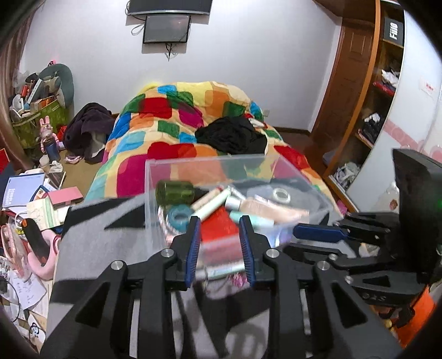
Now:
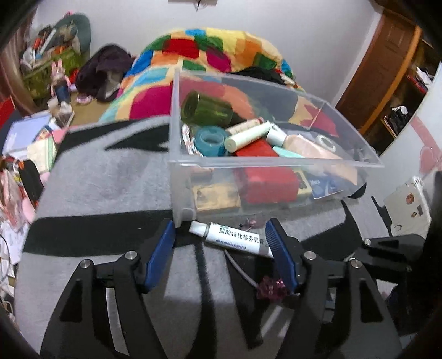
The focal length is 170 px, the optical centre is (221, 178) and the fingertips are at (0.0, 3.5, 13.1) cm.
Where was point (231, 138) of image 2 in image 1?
[194, 214]
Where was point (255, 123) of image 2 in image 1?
[215, 193]
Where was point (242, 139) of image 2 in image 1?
[204, 213]
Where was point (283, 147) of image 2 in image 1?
[239, 211]
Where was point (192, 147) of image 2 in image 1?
[167, 224]
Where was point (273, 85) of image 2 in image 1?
[229, 158]
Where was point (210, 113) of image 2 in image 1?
[177, 195]
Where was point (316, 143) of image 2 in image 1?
[270, 199]
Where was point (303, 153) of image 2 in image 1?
[256, 213]
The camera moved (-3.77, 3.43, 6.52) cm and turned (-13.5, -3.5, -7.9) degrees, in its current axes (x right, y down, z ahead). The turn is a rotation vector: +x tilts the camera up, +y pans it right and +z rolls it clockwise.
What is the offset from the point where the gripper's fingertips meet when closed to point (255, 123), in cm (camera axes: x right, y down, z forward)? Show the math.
Same point in image 1: (215, 193)
Lens distortion: too large to triangulate
Depth: about 22.6 cm
Right of the camera: about 4.7 cm
Down from the camera: about -7.7 cm
From the fingertips = (right, down, depth) - fingertips = (4.7, -7.7, 22.6) - (0.0, 3.5, 13.1) = (4.7, -11.2, 9.5) cm
Would closing now pinch that exact spot? no
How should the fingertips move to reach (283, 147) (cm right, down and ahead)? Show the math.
Same point in image 1: (239, 211)
Lens distortion: too large to triangulate
Depth: about 21.0 cm
Right of the camera: about 8.2 cm
Down from the camera: about -4.0 cm
From the fingertips = (right, down, depth) - fingertips = (8.2, -4.0, 21.0) - (0.0, 3.5, 13.1) = (8.2, -7.5, 7.9) cm
Would closing now pinch that exact spot? no
